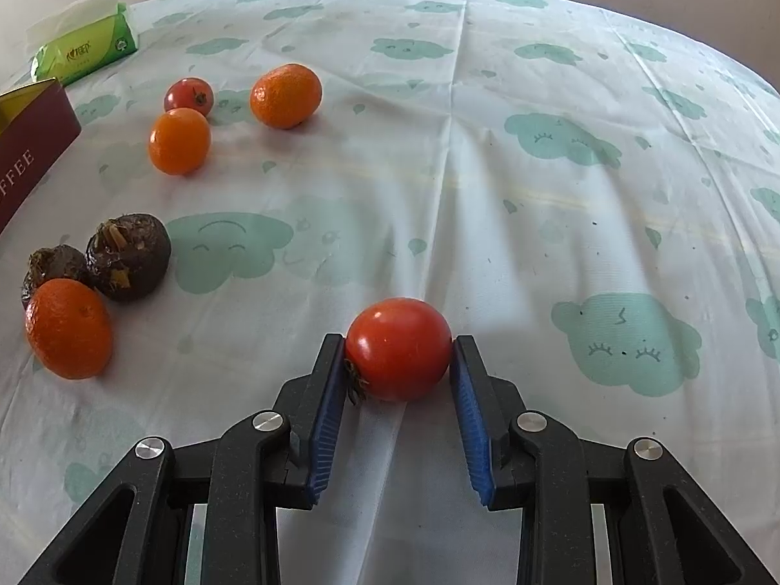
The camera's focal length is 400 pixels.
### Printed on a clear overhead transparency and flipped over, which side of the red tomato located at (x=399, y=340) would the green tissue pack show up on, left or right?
right

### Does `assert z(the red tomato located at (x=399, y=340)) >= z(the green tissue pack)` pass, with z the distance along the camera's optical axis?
no

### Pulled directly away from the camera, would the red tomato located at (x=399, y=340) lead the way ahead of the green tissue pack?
no

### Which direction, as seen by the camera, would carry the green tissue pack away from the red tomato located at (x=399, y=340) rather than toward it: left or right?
left

